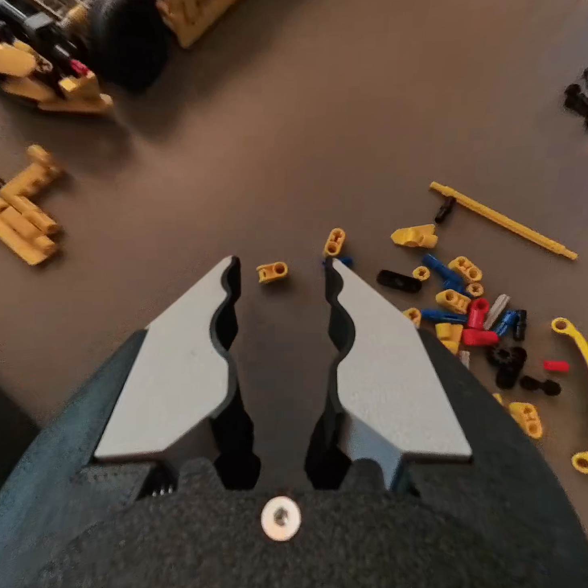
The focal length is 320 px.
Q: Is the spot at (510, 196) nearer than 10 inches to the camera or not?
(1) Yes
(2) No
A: 1
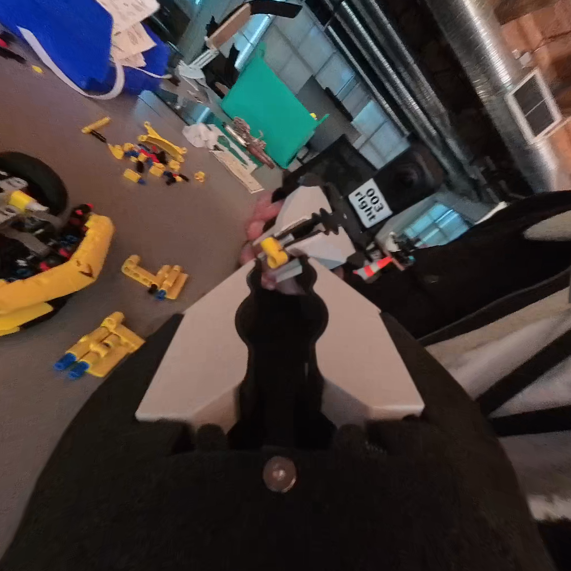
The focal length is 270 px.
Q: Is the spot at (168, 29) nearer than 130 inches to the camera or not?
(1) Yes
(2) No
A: 2
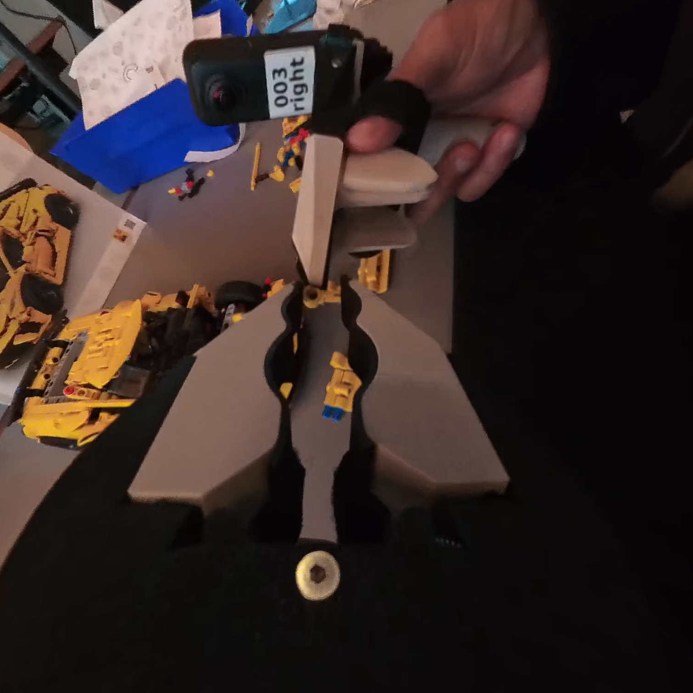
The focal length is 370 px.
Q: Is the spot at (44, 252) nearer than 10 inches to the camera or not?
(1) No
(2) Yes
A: 1
